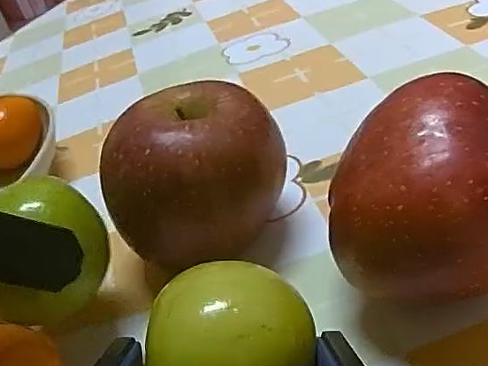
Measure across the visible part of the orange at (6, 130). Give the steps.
True span ≈ 3.9 cm
Edge pixels: (6, 95), (6, 169)
Span in pixels = 169 - 95 = 74 px
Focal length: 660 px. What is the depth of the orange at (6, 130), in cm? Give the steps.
Depth = focal length * true span / span in pixels = 660 * 3.9 / 74 = 34.8 cm
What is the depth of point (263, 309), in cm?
13.3
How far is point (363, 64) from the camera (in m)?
0.329
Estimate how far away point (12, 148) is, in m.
0.329
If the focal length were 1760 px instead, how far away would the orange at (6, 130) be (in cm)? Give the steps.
Depth = focal length * true span / span in pixels = 1760 * 3.9 / 74 = 92.8 cm
